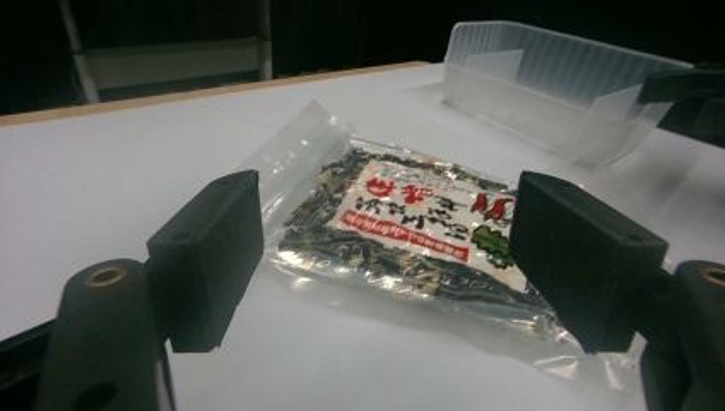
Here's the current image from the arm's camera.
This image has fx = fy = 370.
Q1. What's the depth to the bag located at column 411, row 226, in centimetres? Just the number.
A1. 23.1

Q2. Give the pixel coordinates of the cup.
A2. Not in the image.

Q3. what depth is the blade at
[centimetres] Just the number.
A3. Not in frame.

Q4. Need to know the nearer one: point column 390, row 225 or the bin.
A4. point column 390, row 225

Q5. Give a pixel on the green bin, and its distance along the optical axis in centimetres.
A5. Not found.

